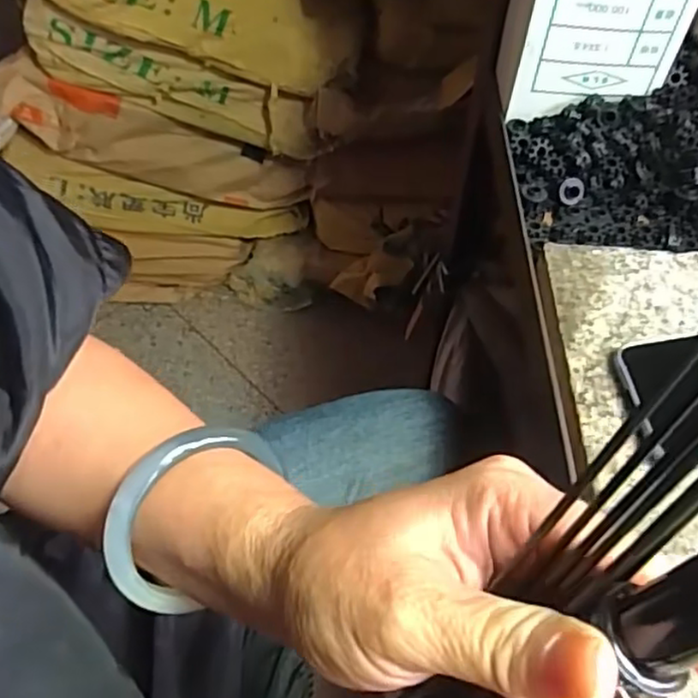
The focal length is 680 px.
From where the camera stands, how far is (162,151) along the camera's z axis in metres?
1.24

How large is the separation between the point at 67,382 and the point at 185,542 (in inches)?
3.56

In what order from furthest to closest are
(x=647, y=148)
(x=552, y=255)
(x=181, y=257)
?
(x=181, y=257) → (x=647, y=148) → (x=552, y=255)

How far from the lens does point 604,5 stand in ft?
1.43

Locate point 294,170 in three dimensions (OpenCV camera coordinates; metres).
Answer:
(-0.097, -0.327, 1.240)

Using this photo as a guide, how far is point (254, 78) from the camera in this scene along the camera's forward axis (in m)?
1.04

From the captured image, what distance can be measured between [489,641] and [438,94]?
3.287 feet

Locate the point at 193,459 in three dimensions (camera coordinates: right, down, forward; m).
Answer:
(-0.053, 0.038, 0.243)

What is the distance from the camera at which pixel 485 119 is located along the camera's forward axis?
23.75 inches

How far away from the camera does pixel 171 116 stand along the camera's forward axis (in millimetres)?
1193

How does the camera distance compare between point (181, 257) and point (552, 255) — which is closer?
point (552, 255)

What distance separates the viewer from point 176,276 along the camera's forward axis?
1.45 m

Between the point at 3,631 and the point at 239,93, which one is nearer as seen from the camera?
the point at 3,631

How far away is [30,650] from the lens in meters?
0.23

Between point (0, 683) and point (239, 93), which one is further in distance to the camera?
point (239, 93)

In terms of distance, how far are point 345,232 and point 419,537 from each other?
3.896 ft

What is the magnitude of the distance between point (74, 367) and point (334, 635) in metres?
0.17

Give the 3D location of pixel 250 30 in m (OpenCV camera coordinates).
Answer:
(-0.144, -0.474, 1.012)

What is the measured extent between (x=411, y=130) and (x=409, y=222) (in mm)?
230

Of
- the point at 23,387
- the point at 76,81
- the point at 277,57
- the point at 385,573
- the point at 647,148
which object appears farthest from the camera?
the point at 76,81

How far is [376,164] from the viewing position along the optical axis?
1169 millimetres

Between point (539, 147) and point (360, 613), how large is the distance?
1.326ft

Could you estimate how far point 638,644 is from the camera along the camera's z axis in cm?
14.0
